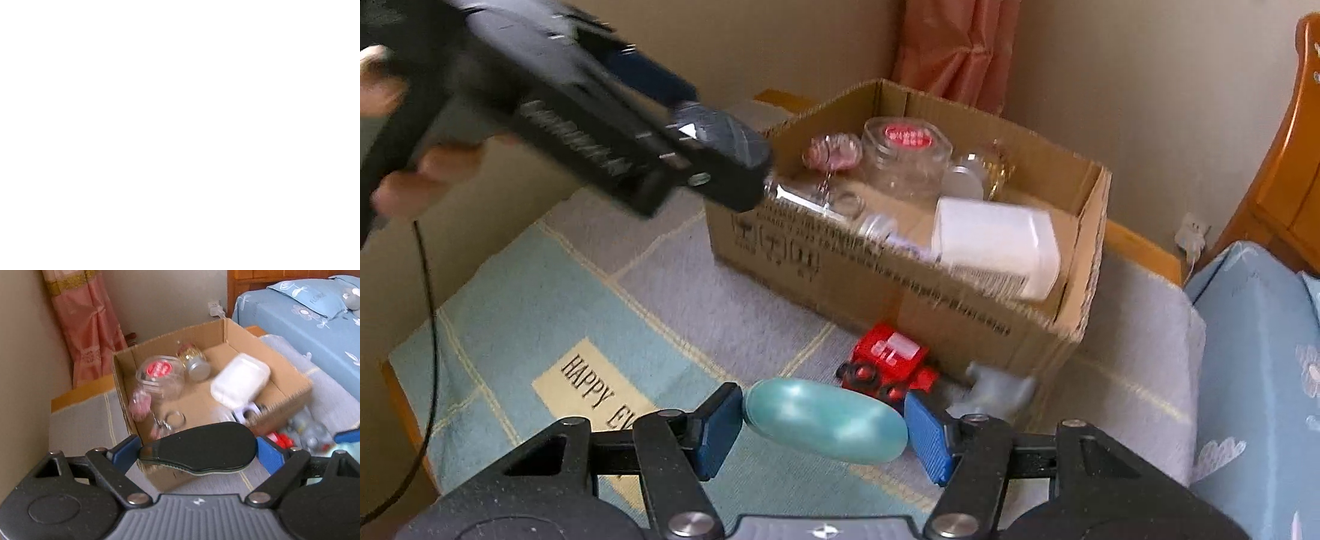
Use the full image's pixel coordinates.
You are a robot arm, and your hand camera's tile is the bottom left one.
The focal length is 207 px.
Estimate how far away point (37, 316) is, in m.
0.485
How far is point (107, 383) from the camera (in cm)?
40.3
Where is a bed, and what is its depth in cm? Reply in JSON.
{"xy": [340, 335], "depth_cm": 70.3}
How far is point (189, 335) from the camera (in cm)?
40.9
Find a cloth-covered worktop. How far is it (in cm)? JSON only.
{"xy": [85, 421], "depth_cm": 32.9}
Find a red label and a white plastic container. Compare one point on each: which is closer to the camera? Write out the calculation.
Red label: pixel (158, 368), depth ≈ 34.0 cm
White plastic container: pixel (240, 380), depth ≈ 30.2 cm
Compare the depths: 30.2 < 34.0
Closer: white plastic container
